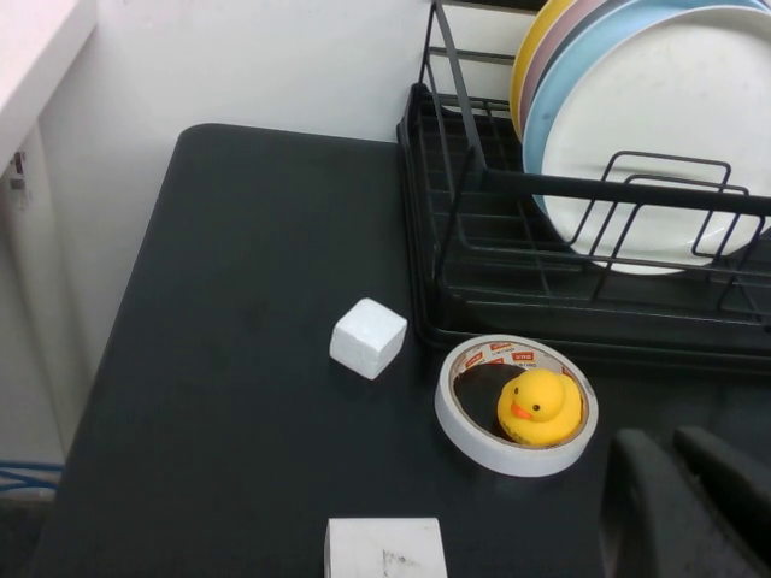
compared to the rack at [494, 270], the white plate at [683, 89] is more to the right in this shot.
Moving the rack at [494, 270] over to the light blue plate at [633, 17] requires a horizontal shift in the frame to the right.
Left/right direction to push the white plate at [683, 89] to the duck at [539, 403]: left.
Vertical direction of the duck at [539, 403] from the rack at [494, 270] in the frame: down
